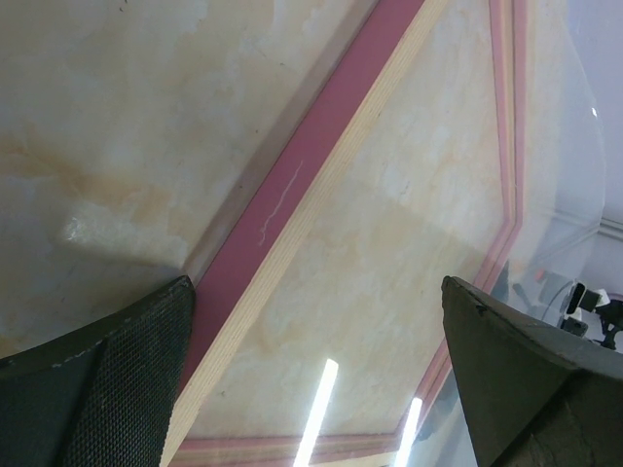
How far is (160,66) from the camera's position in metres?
0.116

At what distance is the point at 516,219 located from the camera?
576 millimetres

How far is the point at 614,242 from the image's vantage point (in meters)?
0.910

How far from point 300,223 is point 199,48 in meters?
0.067

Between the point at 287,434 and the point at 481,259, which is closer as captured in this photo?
the point at 287,434

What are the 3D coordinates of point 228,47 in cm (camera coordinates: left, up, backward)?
(2.6, 5.8, -13.0)

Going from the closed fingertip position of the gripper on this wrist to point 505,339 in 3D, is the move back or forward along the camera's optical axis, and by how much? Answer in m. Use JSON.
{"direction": "back", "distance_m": 0.053}

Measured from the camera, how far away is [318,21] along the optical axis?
0.509 feet

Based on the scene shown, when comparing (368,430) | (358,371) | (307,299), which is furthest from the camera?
(368,430)

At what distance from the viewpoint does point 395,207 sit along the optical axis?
0.264 metres

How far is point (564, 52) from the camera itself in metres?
0.449

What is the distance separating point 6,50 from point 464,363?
138 mm

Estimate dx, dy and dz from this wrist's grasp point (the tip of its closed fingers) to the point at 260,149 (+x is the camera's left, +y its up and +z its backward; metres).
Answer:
(0.021, 0.050, -0.007)

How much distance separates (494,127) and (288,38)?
0.877 feet

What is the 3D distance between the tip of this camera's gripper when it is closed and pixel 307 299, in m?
0.075

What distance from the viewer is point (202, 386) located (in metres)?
0.145

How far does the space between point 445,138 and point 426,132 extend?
0.105 feet

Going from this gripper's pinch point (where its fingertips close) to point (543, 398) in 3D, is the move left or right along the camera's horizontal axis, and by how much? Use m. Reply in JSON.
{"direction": "right", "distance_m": 0.042}

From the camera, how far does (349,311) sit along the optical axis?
0.269 meters

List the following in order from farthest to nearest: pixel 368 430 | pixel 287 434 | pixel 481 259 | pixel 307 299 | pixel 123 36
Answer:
1. pixel 481 259
2. pixel 368 430
3. pixel 287 434
4. pixel 307 299
5. pixel 123 36

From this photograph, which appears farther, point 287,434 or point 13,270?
point 287,434

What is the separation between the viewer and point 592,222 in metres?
0.929

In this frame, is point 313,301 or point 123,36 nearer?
point 123,36

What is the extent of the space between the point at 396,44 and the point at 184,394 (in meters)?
0.151

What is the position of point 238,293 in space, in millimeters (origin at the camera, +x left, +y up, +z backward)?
(25, -21, -146)

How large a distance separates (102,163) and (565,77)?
1.804 feet

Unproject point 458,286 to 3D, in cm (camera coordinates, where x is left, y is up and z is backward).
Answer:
(-4.6, -1.6, -13.0)
